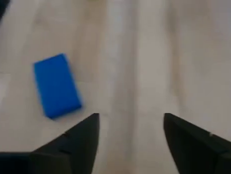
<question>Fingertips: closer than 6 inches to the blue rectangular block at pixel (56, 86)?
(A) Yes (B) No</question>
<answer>(A) Yes</answer>
